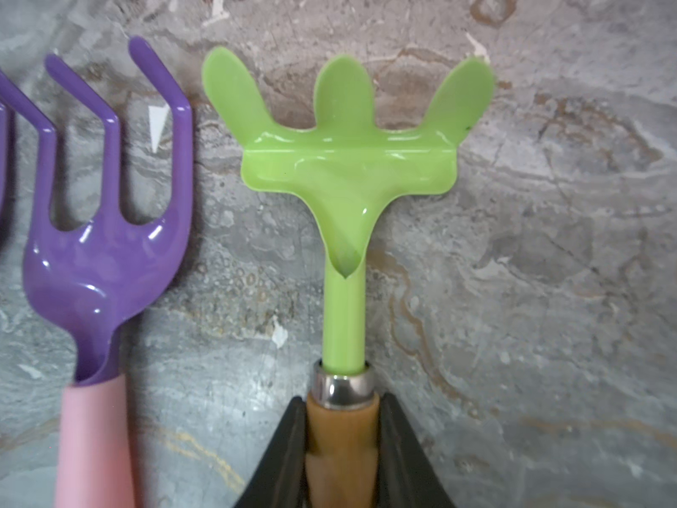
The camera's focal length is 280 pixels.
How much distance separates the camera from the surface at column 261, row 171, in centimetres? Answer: 9.7 cm
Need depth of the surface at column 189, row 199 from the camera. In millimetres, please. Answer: 111 mm
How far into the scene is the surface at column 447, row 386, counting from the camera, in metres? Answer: 0.097 m
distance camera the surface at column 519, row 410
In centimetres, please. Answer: 9.2 cm
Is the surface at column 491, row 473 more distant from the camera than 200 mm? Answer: nope
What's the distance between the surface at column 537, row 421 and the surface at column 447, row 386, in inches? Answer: 1.2 in
